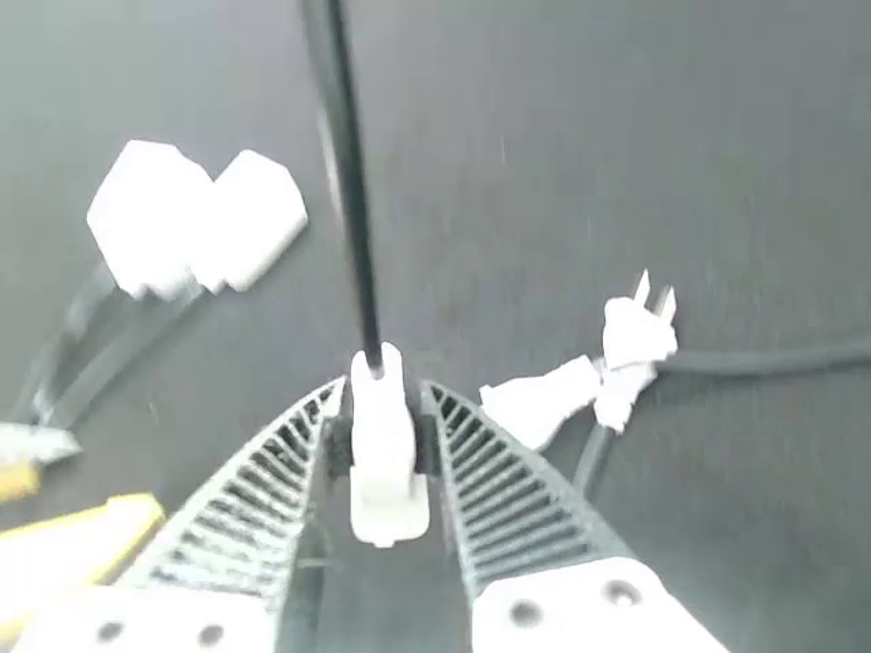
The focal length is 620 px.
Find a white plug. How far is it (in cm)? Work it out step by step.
Location: (388, 495)
Endpoints: (351, 445), (415, 445)
Size in the image = 415 − 351 = 64 px
Physical size ≈ 1.2 cm
Depth = focal length × physical size ÷ size in the image = 620 × 1.2 ÷ 64 = 11.6 cm
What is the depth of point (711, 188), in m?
0.25
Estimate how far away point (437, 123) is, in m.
0.30
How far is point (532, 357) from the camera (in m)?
0.23
